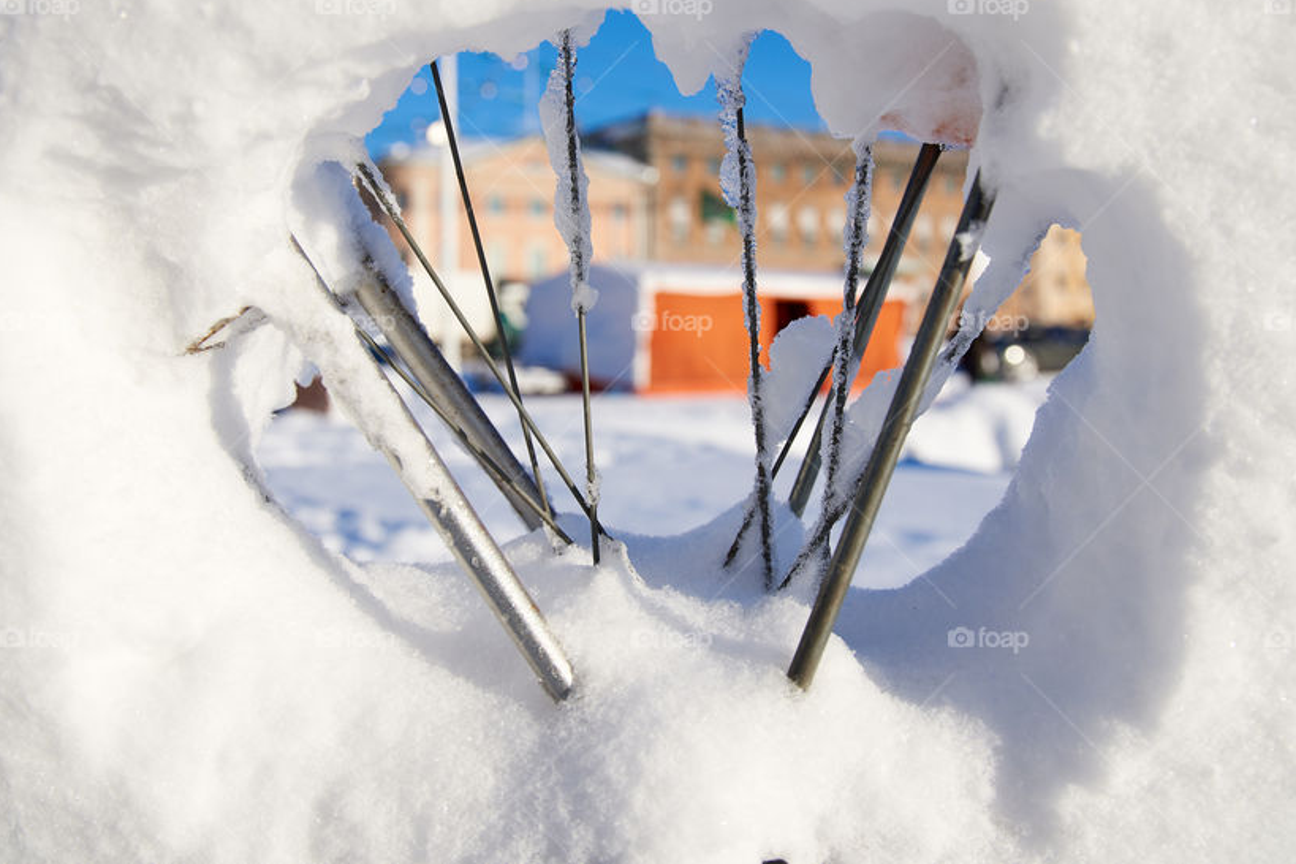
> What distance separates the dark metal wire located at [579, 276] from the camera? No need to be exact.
Approx. 0.35 metres
